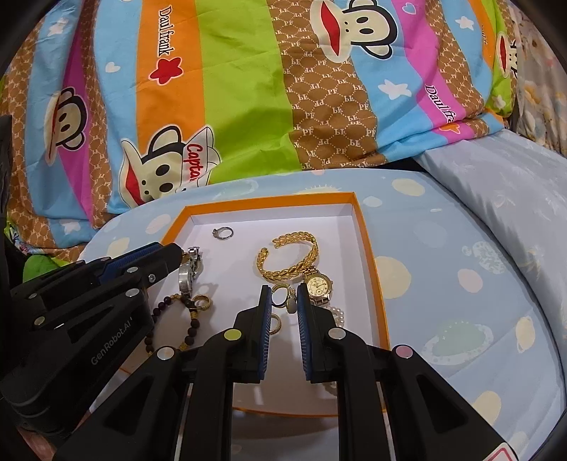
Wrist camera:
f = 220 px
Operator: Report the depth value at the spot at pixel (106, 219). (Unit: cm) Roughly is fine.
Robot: 35 cm.
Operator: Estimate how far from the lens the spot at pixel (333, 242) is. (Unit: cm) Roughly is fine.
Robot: 21 cm.
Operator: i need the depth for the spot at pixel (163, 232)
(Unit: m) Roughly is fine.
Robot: 0.27 m.
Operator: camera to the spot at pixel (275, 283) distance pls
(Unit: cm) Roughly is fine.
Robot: 19 cm.
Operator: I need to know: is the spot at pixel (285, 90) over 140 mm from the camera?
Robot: Yes.
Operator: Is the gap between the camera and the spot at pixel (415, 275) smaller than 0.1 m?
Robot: No.
